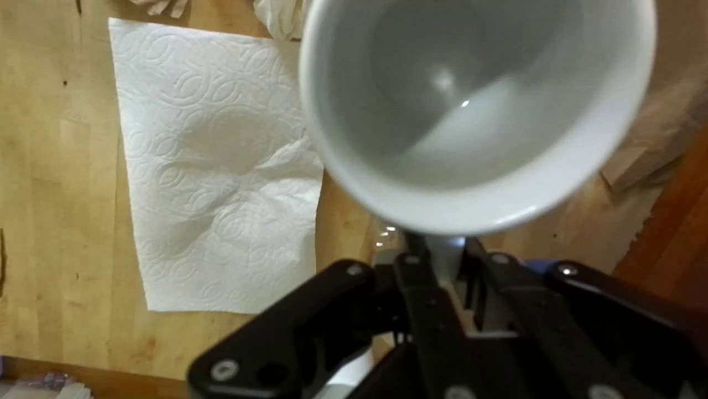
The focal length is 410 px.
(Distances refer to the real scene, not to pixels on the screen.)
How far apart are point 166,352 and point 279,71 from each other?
33.5 centimetres

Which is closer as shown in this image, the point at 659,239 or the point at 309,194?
the point at 659,239

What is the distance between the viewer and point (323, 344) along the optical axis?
116 mm

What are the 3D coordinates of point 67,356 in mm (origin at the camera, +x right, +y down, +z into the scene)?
(-314, 169, 442)

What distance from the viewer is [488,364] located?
0.086m

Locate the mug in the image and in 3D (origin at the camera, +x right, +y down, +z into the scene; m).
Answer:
(475,111), at (0.052, -0.039, 0.175)

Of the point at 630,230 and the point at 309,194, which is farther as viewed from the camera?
the point at 630,230

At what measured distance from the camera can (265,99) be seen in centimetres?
32.3

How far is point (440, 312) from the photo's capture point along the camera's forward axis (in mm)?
95

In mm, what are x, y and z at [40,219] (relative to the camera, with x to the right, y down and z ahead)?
(-291, 17, 376)

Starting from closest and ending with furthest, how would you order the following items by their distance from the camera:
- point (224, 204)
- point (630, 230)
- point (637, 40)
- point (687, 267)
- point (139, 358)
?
point (637, 40)
point (687, 267)
point (224, 204)
point (630, 230)
point (139, 358)

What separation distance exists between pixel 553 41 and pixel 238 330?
0.427 ft

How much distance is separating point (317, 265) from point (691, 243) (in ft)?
0.978

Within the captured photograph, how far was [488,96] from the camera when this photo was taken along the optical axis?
0.172 meters

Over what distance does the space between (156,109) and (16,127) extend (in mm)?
125

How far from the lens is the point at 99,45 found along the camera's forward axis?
0.318 m

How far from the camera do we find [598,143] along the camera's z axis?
0.122 m

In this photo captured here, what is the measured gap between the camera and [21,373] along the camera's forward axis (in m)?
1.620
